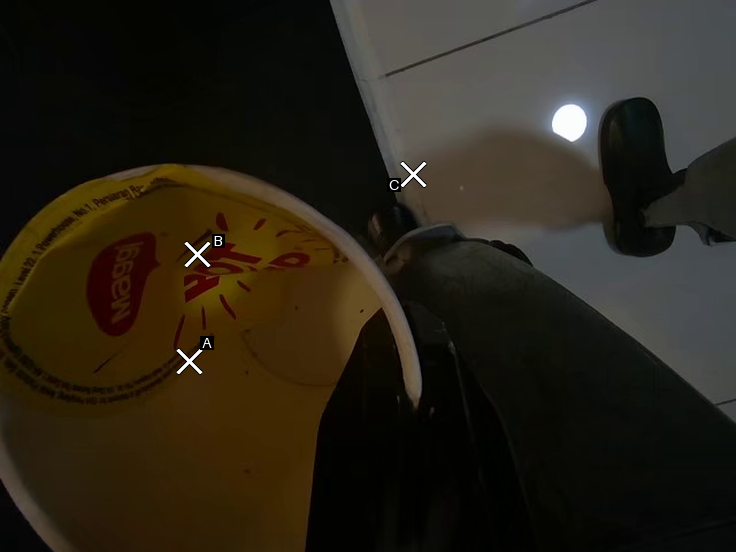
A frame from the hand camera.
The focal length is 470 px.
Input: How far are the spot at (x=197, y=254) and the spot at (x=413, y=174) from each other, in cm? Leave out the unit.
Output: 49.5
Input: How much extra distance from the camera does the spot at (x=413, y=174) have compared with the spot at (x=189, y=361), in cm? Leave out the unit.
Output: 45.6
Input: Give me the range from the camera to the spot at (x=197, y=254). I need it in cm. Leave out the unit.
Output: 11.5
